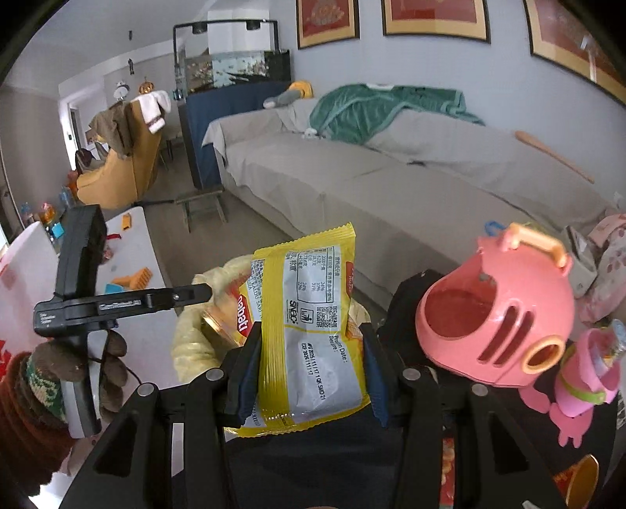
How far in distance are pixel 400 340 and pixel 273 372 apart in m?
0.240

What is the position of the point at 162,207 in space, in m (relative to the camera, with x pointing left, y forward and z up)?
(1.294, 1.767, 0.508)

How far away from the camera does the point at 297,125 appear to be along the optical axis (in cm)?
159.9

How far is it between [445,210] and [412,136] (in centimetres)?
58.7

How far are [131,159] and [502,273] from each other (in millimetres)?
1833

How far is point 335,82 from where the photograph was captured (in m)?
1.437

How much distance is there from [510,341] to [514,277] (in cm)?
6.4

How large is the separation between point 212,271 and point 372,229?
20.22 inches

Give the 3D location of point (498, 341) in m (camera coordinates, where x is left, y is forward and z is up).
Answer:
(-0.186, 0.178, -0.075)

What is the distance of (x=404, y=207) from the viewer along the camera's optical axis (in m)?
0.713

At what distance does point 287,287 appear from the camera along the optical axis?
0.124m

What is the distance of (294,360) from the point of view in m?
0.098

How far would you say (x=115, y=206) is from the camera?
1379 millimetres

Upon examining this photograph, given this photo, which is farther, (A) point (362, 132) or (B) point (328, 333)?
(A) point (362, 132)

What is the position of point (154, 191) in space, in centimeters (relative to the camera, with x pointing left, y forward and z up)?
(169.9, 211.9, 80.5)

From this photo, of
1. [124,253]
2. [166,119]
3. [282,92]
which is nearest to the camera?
[124,253]

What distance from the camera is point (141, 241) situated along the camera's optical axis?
0.675 metres

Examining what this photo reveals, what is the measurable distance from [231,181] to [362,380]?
1.708m

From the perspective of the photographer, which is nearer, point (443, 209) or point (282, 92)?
point (443, 209)

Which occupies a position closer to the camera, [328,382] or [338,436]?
[328,382]

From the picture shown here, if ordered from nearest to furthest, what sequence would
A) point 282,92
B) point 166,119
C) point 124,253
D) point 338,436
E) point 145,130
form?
point 338,436 < point 124,253 < point 145,130 < point 166,119 < point 282,92

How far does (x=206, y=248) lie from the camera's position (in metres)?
1.294

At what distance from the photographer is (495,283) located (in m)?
0.178
